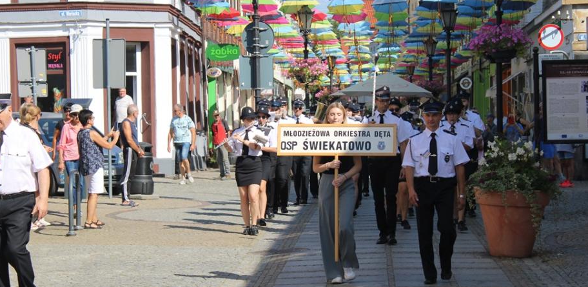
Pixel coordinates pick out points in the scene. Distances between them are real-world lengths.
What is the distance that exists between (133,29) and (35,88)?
9.58 metres

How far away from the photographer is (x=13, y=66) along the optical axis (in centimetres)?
3054

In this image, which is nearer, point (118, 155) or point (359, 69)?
point (118, 155)

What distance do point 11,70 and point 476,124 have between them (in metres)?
18.1

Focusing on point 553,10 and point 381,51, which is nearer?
point 553,10

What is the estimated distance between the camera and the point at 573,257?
1116 cm

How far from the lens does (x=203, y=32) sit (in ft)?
132

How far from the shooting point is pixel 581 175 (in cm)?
2626

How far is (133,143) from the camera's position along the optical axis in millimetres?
18853

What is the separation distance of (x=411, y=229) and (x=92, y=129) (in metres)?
4.62

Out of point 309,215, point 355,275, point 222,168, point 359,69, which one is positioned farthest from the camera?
point 359,69

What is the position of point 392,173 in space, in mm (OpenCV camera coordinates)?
(1196, 366, 13184)

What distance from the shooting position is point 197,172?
105 feet

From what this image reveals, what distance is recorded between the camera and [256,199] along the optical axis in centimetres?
1427

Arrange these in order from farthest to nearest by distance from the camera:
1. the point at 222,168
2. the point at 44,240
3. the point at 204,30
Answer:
the point at 204,30 > the point at 222,168 > the point at 44,240

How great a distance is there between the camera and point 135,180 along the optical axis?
68.0 feet

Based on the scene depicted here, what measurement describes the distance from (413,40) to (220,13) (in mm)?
11647

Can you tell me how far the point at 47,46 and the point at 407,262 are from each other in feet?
70.1

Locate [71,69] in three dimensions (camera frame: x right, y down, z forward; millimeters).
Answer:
(-6103, -2020, 30084)

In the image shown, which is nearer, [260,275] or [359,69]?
[260,275]

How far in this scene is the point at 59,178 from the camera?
822 inches

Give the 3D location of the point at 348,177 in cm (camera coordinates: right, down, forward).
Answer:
(50, 31, 1000)

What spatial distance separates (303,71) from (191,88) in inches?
324
